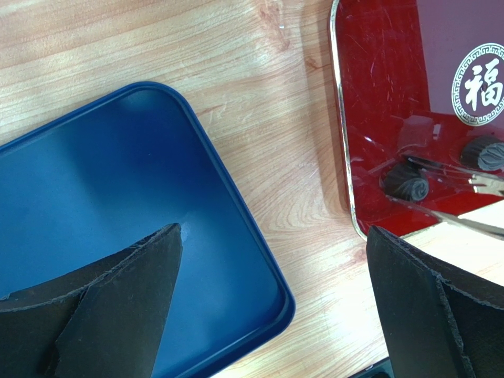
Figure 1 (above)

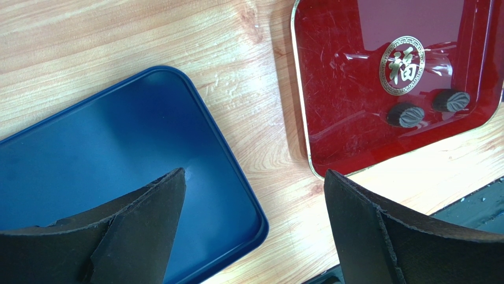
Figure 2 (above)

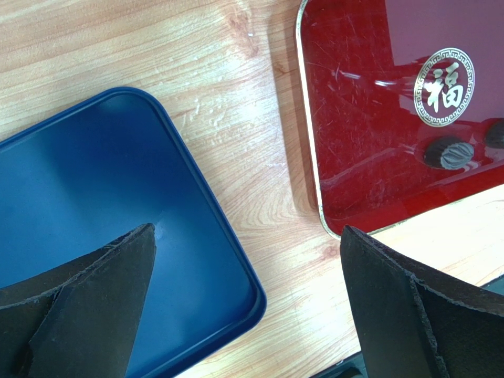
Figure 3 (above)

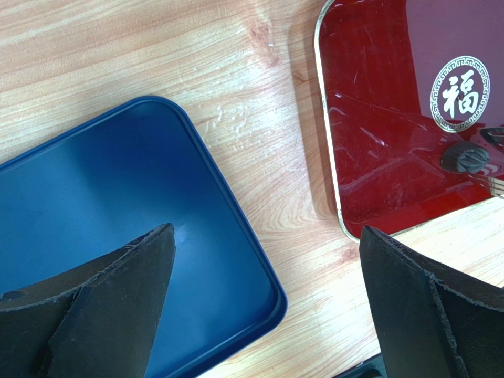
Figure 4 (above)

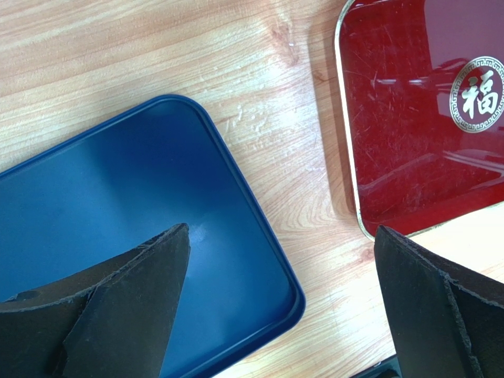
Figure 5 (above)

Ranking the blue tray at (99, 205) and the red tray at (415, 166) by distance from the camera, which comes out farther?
The red tray.

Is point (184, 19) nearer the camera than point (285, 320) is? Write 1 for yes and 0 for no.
1

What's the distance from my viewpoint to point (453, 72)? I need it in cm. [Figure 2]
26.9cm.

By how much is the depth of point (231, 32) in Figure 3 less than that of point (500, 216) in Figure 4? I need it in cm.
10.4cm.

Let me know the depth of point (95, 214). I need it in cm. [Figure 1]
19.4cm.

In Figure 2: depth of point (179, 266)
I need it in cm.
24.3cm.

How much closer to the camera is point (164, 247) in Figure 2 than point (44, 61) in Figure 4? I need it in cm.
6.7cm.

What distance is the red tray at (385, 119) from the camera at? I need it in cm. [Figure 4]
23.8cm.

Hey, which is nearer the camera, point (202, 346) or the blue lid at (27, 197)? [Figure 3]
The blue lid at (27, 197).

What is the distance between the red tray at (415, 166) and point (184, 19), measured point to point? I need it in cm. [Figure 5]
18.6cm.

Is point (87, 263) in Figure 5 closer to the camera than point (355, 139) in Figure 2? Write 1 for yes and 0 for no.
1

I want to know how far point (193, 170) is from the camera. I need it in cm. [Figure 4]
21.6cm.

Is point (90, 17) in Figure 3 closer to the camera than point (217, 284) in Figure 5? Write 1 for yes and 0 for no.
1

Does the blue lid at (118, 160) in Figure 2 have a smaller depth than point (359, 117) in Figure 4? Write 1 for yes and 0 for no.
1

